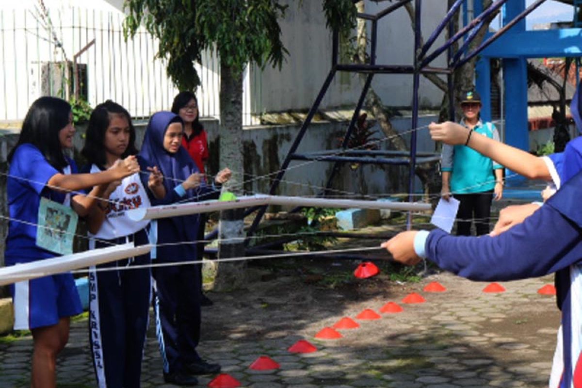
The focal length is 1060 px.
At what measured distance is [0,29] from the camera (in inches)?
432

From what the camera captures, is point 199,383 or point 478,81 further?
point 478,81

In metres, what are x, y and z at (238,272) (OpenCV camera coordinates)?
(-0.49, 0.73, 9.88)

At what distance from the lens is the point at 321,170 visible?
14367 millimetres

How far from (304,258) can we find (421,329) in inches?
117

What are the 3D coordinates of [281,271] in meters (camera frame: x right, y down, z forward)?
(-0.09, 0.77, 10.56)

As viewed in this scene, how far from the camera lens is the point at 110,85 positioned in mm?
11594

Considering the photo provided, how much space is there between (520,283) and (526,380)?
11.2 feet

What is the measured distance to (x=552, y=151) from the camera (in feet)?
73.8

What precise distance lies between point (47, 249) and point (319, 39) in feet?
34.0

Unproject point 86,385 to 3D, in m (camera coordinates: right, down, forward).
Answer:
(-1.30, 1.21, 6.71)

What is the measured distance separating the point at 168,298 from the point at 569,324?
3.74 metres

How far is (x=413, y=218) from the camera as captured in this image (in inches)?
565

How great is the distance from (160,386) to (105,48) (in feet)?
18.6

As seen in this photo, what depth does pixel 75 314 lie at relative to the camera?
18.5 ft

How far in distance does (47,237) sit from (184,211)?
819mm

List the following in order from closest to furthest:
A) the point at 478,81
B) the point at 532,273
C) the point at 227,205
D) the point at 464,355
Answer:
the point at 532,273 < the point at 227,205 < the point at 464,355 < the point at 478,81

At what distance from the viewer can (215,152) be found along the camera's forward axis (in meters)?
12.3

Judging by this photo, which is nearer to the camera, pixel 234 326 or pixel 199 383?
pixel 199 383

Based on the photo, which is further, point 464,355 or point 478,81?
point 478,81

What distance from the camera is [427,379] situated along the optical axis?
658cm

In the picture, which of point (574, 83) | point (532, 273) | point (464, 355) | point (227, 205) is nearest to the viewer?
point (532, 273)

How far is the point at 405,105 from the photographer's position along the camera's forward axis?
18.0 metres
